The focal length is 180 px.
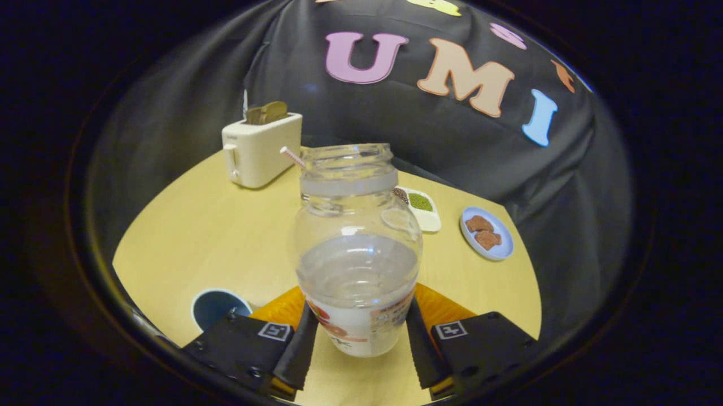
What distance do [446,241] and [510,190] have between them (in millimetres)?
530

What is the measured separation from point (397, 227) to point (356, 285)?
1.40 inches

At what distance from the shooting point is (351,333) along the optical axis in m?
0.086

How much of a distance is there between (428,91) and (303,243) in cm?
68.1

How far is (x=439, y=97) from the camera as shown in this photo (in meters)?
0.488

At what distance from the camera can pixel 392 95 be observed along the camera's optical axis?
529 millimetres

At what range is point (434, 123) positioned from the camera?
22.27 inches

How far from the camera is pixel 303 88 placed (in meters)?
0.564

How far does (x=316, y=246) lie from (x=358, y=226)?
2.1 centimetres

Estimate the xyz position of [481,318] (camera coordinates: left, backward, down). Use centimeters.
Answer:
(-6.1, -6.6, 6.6)

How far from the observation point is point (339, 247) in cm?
7.7

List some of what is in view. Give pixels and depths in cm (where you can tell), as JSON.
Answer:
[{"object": "white toaster", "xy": [261, 149], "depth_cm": 33.1}, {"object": "blue plate", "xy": [487, 233], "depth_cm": 42.5}, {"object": "bench", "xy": [214, 236], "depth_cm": 26.9}, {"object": "orange coaster", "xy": [282, 307], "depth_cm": 9.5}, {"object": "dark blue cup", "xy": [217, 307]}, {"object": "bottle", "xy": [357, 254], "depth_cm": 7.7}]

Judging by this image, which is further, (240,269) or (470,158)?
(470,158)

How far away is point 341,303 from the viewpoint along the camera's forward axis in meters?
0.076

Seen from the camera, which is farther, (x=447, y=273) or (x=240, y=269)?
(x=447, y=273)

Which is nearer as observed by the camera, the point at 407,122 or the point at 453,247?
the point at 453,247

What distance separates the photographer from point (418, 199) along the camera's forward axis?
48.1 centimetres

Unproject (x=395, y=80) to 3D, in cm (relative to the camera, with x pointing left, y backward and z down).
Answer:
(-10.4, -48.3, -51.9)
